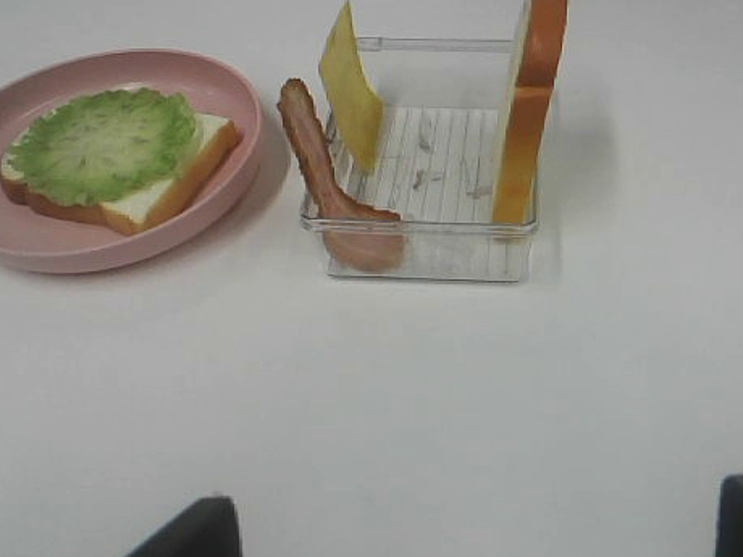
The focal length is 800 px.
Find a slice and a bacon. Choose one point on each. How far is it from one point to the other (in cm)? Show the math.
Slice: pixel (543, 15), depth: about 41.1 cm
Bacon: pixel (372, 252), depth: about 46.5 cm
Difference across the image: about 14.8 cm
Depth difference = 46.5 - 41.1 = 5.4 cm
Straight-line distance = sqrt(difference across the image^2 + depth difference^2) = sqrt(14.8^2 + 5.4^2) = 15.8 cm
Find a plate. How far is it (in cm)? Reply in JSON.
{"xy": [23, 239], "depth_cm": 49.9}
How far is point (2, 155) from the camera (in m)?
0.54
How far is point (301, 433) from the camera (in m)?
0.41
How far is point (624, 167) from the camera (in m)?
0.54
